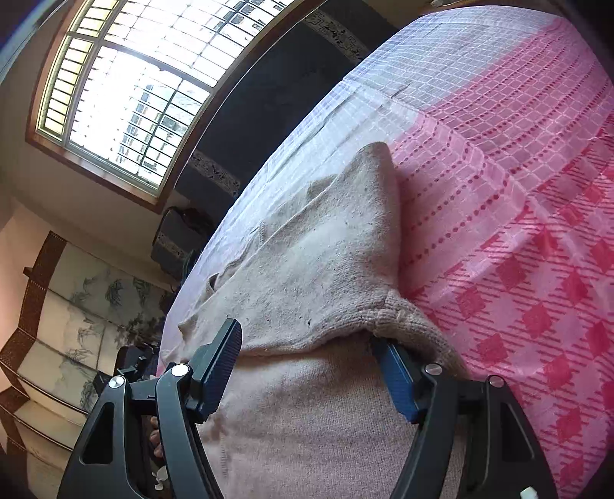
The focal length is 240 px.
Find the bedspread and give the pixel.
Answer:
[518,230]

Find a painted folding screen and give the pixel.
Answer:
(77, 307)

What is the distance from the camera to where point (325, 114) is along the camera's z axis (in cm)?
34.8

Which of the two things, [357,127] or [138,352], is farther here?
[138,352]

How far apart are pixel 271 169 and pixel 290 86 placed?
79.5 cm

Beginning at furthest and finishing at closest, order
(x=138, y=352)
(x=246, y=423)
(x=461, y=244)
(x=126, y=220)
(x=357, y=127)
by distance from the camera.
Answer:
(x=126, y=220) → (x=138, y=352) → (x=357, y=127) → (x=246, y=423) → (x=461, y=244)

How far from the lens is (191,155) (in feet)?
3.845

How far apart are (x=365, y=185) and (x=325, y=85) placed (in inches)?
39.94

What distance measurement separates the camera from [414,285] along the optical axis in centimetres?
12.3

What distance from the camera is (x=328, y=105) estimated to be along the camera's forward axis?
1.177 ft

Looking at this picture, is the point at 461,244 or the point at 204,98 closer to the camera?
the point at 461,244

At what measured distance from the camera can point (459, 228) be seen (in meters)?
0.112

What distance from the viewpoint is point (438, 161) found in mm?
139

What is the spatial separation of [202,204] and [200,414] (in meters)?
1.507

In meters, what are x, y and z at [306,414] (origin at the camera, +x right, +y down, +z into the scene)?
(0.000, 0.096, 0.125)

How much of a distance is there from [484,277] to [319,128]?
13.24 inches

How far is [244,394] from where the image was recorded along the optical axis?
0.589ft

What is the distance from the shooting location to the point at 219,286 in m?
0.355

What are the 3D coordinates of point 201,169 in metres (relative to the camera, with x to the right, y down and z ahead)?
(-0.617, -0.541, 1.231)
